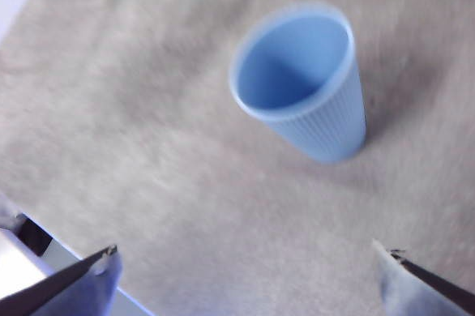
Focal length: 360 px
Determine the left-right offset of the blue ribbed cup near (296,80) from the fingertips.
4 cm right
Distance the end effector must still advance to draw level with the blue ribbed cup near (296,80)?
19 cm
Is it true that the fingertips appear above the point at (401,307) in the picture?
yes
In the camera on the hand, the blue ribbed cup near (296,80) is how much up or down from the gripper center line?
4 cm up
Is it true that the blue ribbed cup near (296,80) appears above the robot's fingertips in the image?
yes
